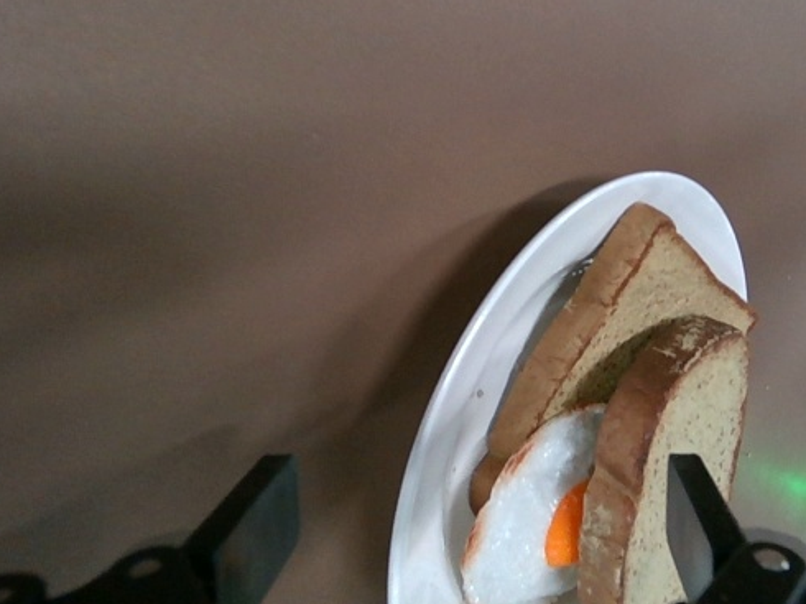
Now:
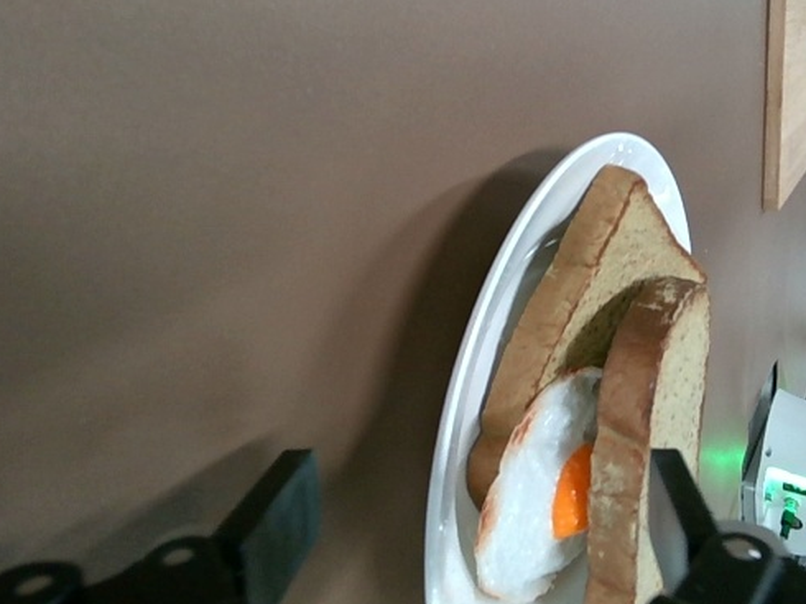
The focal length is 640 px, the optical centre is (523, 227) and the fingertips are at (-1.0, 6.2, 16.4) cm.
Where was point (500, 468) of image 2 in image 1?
[492, 493]
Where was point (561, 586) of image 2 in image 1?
out of view
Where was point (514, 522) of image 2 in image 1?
[502, 546]
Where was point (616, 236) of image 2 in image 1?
[636, 276]
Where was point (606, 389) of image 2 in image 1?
[603, 432]
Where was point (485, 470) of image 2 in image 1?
[484, 491]
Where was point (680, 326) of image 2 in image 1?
[696, 375]
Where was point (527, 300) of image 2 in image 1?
[544, 330]
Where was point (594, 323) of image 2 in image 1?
[612, 359]
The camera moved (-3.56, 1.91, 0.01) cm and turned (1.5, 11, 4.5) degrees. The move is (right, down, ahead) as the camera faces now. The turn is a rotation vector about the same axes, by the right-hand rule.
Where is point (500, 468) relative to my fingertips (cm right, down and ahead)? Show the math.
Match in image 1: (492, 493)
Lens distortion: small
Corrected for the turn = (492, 493) rotated by (-1.5, -11, -4.5) degrees = (388, 527)
Shift in x = 388 - 500 = -112 px
Pixels from centre = 388 - 523 = -135 px
Depth = (focal length * move right - pixels from centre * move ahead) / shift = (640 * (-3.56) - (-135) * 0.01) / (-112) = (-2278.4 - (-1.35)) / (-112) = -2277.05 / (-112) = 20.3 cm
Right of the camera = (x - centre x) * depth / focal length = (500 - 523) * 20.3 / 640 = -0.7 cm
Down from the camera = (y - centre y) * depth / focal length = (468 - 227) * 20.3 / 640 = 7.6 cm
Offset = (right, down, depth) - fingertips = (-0.7, 7.6, 20.3) - (-1.0, 6.2, 16.4) = (0.3, 1.4, 3.9) cm
Between the fingers? no
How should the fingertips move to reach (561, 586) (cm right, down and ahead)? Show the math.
Match in image 1: out of view, so can't triangulate
Depth ≈ 24.9 cm
Right of the camera = (x - centre x) * depth / focal length = (561 - 523) * 24.9 / 640 = 1.5 cm
Down from the camera = (y - centre y) * depth / focal length = (586 - 227) * 24.9 / 640 = 14.0 cm
Offset = (right, down, depth) - fingertips = (1.5, 14.0, 24.9) - (-1.0, 6.2, 16.4) = (2.5, 7.8, 8.5) cm
Between the fingers? no
